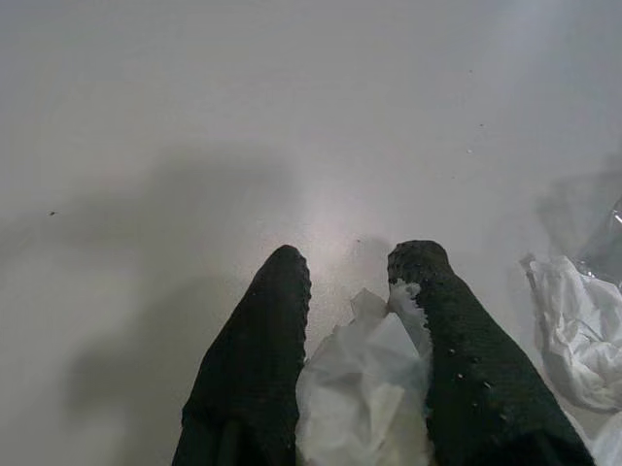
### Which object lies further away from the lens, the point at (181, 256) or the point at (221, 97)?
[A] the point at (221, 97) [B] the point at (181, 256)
[A]

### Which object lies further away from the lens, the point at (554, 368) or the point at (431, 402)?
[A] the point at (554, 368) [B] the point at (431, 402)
[A]

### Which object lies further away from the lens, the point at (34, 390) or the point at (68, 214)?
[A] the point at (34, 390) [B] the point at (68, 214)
[B]

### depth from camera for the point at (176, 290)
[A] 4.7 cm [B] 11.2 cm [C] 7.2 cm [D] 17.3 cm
[B]

